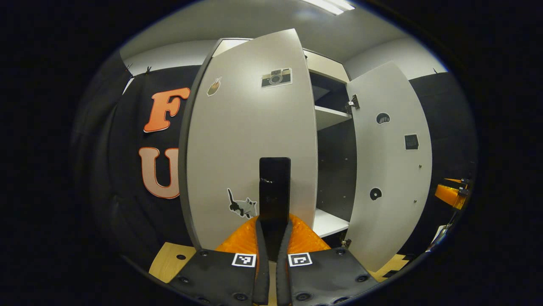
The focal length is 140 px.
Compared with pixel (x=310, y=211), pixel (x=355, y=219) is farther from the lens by 21 centimeters.
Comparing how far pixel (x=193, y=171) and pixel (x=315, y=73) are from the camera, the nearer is pixel (x=193, y=171).
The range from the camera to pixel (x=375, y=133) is 33 centimeters.
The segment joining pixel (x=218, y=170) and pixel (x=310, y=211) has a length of 15 centimeters.
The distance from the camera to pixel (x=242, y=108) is 19 centimeters.
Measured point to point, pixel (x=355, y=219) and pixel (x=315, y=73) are 62 centimeters apart.
